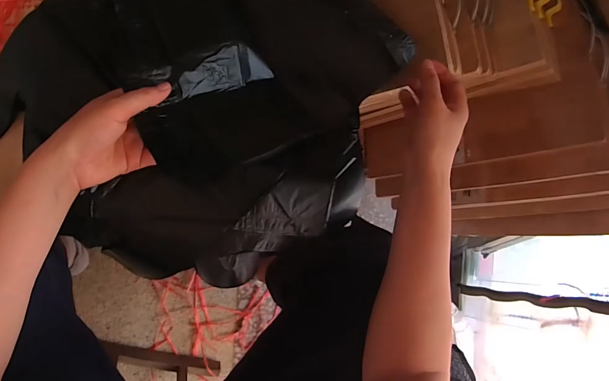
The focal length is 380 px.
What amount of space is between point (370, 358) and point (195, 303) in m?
0.52

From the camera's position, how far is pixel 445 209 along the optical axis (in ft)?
1.17

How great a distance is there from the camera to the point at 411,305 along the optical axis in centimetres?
34.9

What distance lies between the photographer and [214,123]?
343mm

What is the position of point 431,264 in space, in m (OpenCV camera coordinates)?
(0.125, 0.071, 0.352)

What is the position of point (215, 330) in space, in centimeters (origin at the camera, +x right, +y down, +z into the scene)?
(-18.8, 31.5, 80.0)

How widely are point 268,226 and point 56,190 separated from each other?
202mm

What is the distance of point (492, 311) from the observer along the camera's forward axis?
2.766 feet

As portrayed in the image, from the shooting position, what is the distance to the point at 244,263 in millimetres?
382

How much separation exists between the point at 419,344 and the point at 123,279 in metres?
0.64

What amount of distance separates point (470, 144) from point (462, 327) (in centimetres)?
33.1

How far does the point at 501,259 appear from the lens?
1.14 m

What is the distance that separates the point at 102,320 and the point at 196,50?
63.6cm

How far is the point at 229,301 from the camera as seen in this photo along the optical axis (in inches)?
32.26

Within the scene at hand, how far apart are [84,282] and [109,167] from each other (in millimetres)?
541

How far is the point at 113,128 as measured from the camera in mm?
282

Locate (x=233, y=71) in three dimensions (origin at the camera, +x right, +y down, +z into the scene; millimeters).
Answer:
(-69, -120, 369)

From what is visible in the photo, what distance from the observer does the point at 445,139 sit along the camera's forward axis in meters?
0.35

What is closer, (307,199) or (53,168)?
(53,168)
